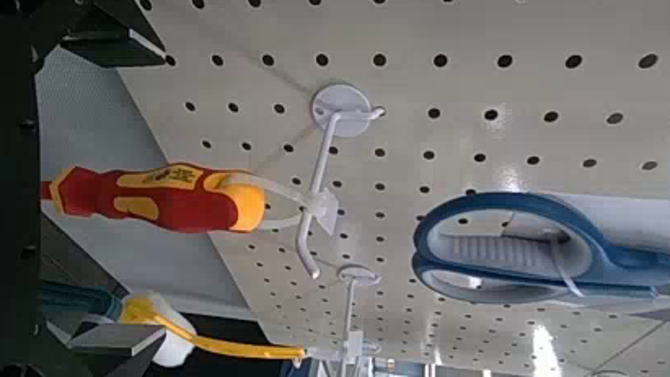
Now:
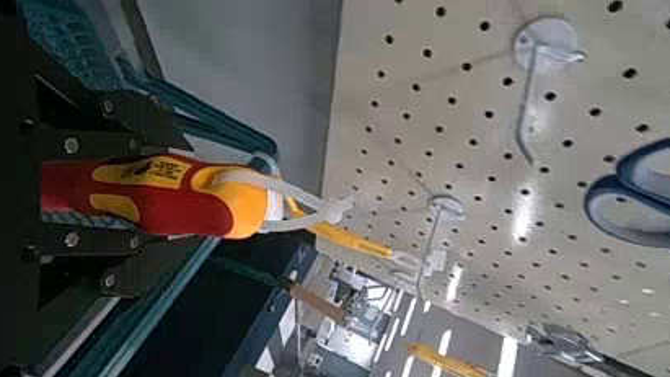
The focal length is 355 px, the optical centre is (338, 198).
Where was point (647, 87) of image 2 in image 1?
[458, 121]
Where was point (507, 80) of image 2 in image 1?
[332, 149]
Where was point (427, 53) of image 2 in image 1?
[246, 146]
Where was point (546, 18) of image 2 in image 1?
[328, 87]
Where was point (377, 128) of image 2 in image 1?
hidden
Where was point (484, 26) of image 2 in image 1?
[280, 109]
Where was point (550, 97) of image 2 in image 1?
[380, 153]
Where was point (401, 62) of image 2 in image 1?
[230, 160]
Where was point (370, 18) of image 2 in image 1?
[178, 130]
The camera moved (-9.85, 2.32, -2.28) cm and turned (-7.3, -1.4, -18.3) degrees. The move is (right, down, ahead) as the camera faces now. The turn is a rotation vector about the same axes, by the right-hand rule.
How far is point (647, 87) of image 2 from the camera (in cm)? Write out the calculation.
In image 1: (458, 121)
Lens distortion: small
Corrected for the turn = (458, 121) rotated by (7.3, 1.4, 18.3) degrees = (498, 117)
Shift in x = 498 - 647 = -149 px
Pixels from centre = 498 - 338 = 160 px
Depth = (focal length × move right - pixels from centre × move ahead) / shift = (355 × (-9.85) - 160 × (-2.28)) / (-149) = (-3496.75 - (-364.8)) / (-149) = -3131.95 / (-149) = 21.0 cm
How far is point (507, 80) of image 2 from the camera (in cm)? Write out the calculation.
In image 1: (332, 149)
Lens distortion: small
Corrected for the turn = (332, 149) rotated by (7.3, 1.4, 18.3) degrees = (364, 105)
Shift in x = 364 - 507 = -143 px
Pixels from centre = 364 - 338 = 26 px
Depth = (focal length × move right - pixels from centre × move ahead) / shift = (355 × (-9.85) - 26 × (-2.28)) / (-143) = (-3496.75 - (-59.28)) / (-143) = -3437.47 / (-143) = 24.0 cm
